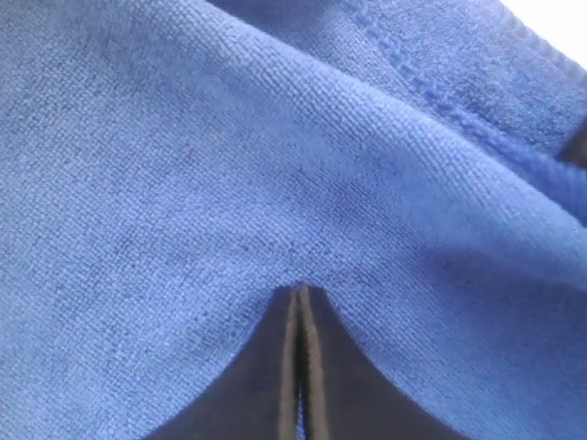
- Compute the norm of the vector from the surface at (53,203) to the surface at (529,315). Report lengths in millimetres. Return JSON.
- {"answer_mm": 124}
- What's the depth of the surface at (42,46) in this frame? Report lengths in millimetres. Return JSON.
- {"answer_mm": 114}
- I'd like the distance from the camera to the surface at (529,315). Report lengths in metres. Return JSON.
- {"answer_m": 0.117}
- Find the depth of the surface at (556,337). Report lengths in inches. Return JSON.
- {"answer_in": 4.6}
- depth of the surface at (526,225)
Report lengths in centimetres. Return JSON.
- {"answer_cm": 10.7}
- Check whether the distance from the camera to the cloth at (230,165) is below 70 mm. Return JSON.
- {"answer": false}
